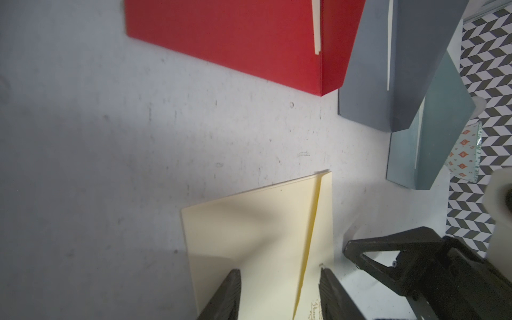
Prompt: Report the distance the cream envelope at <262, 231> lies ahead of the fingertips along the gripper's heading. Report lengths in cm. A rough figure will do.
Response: 2 cm

